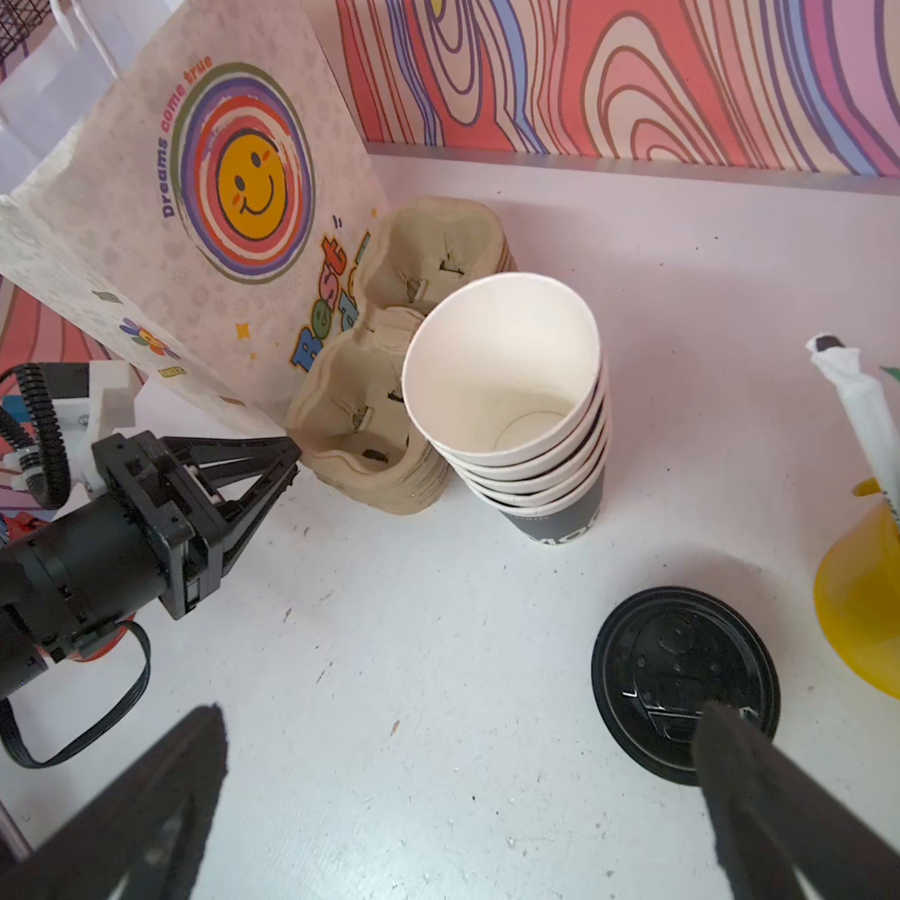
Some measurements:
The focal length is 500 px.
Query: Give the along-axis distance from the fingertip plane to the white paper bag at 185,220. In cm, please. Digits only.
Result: 25.1
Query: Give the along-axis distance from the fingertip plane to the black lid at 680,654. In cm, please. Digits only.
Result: 14.5
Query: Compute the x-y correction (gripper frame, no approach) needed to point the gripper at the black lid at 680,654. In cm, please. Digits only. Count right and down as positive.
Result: (12.4, 13.6)
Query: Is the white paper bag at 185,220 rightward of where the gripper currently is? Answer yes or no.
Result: No.
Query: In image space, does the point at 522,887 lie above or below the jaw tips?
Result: Below.
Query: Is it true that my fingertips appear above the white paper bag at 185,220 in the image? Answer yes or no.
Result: No.
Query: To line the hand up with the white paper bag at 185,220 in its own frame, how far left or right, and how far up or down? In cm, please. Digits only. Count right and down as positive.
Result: (-16.0, -6.8)
